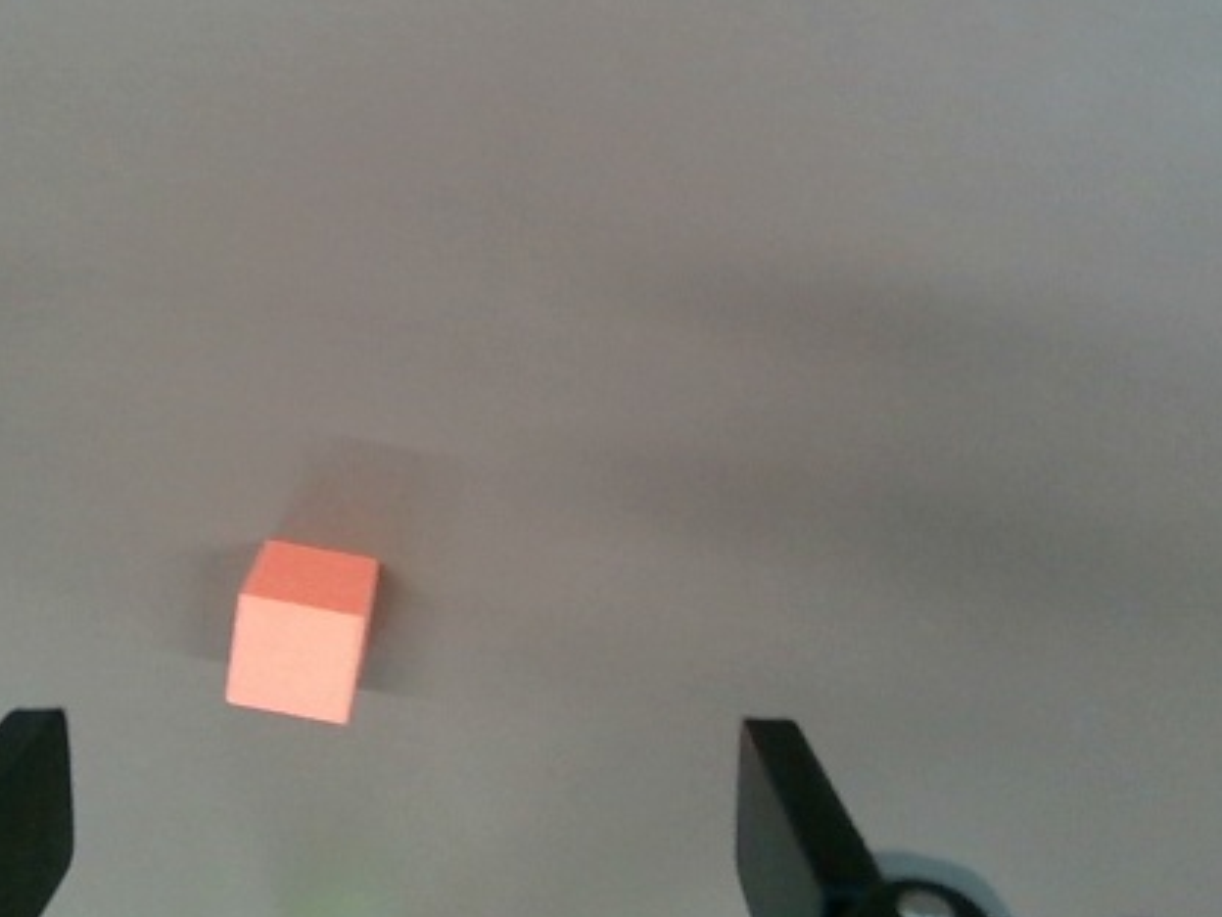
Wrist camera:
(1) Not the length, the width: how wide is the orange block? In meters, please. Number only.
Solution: 0.062
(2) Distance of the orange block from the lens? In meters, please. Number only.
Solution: 0.548
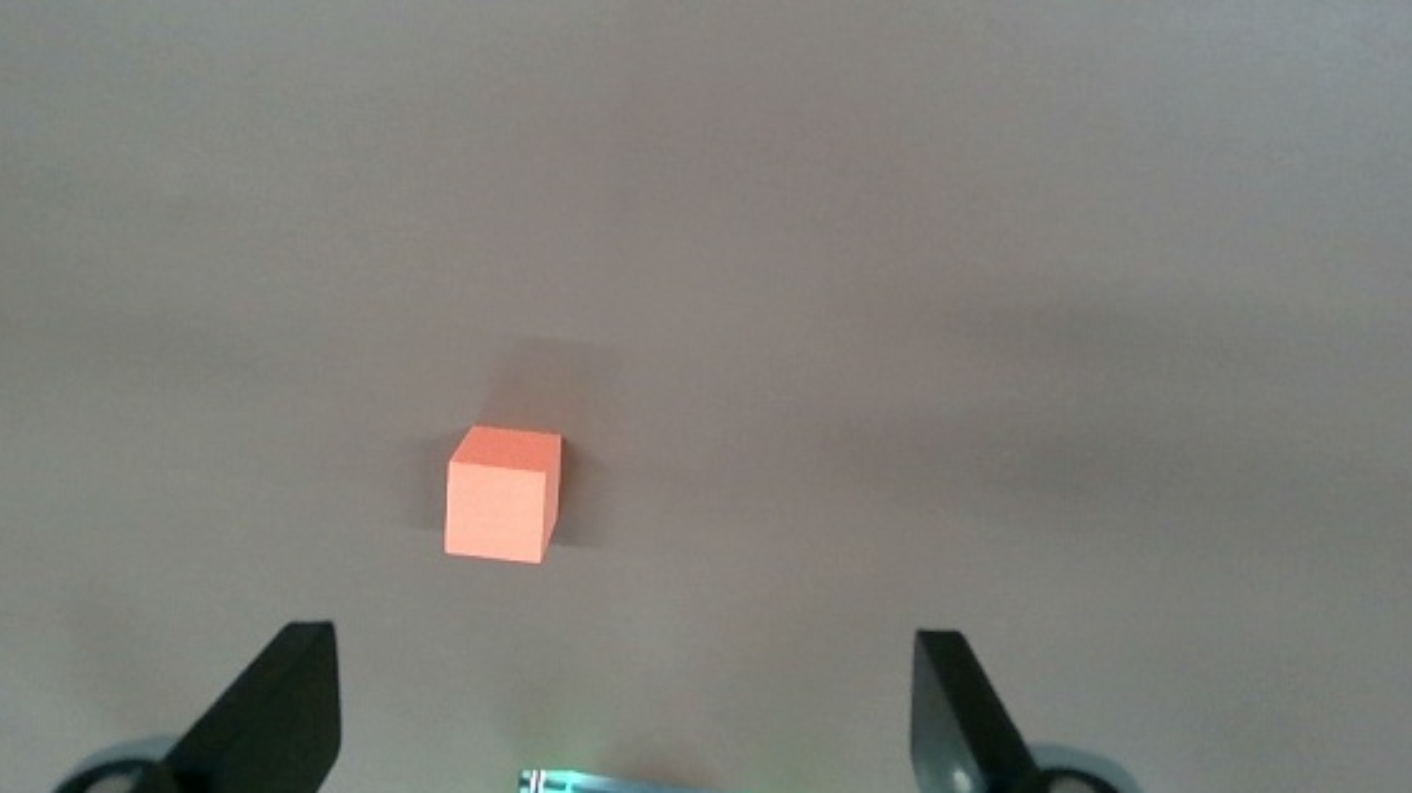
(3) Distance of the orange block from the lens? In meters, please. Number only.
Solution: 0.592
